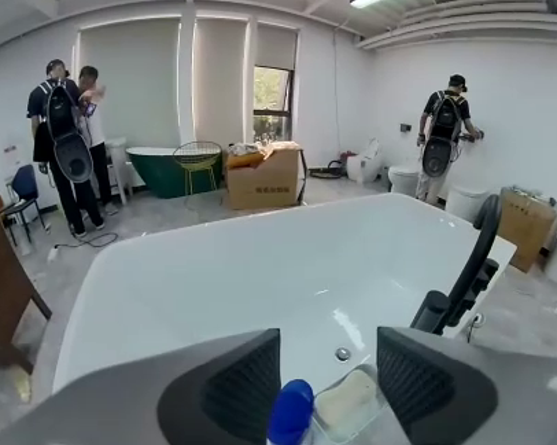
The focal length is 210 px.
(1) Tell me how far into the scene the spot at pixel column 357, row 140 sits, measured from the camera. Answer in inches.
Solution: 158.7 inches.
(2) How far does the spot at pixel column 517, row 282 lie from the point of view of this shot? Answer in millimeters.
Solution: Roughly 973 millimeters.
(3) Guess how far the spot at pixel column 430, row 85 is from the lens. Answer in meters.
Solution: Estimated at 2.391 meters.
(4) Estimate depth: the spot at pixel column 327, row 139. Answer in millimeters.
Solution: About 3868 millimeters.
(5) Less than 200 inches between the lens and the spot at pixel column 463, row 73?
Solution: Yes
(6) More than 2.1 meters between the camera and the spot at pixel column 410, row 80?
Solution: Yes
